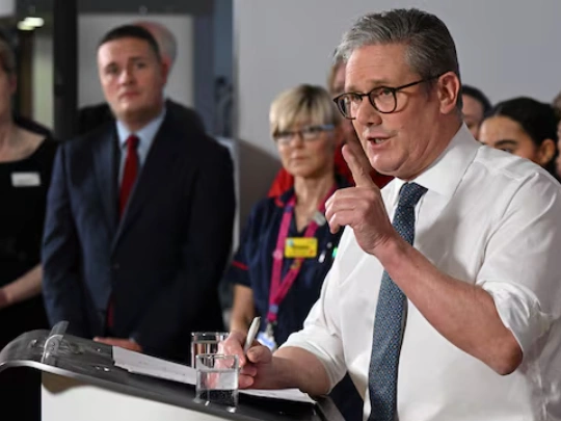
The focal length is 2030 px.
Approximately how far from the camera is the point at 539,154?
672 cm

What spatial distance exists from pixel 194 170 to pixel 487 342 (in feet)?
15.4

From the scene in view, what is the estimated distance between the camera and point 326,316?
4274 millimetres

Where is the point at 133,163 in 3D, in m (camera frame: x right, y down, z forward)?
(-0.58, -0.19, 8.09)

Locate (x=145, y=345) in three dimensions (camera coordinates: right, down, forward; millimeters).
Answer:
(-499, 501, 7542)

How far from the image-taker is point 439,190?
3.91 m

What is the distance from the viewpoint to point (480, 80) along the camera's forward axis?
787cm

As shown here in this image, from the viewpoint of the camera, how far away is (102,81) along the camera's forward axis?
8.45m

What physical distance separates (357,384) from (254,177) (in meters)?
4.27

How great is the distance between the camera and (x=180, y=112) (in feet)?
29.1

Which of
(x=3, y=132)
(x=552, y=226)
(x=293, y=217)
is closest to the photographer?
(x=552, y=226)

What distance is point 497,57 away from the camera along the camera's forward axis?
782cm

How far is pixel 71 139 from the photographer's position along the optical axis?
8900mm

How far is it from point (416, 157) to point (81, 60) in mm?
5287

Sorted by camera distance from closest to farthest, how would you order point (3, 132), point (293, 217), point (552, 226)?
point (552, 226) < point (293, 217) < point (3, 132)

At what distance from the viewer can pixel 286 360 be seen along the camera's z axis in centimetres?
402

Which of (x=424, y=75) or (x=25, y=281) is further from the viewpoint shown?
(x=25, y=281)

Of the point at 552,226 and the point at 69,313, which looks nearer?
the point at 552,226

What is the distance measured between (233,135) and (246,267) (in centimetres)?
82

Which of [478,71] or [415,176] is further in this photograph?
[478,71]

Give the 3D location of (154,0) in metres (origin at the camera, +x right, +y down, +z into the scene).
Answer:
(-0.56, -0.93, 9.03)

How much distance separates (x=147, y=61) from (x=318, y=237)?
1426 millimetres

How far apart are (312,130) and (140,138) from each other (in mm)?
928
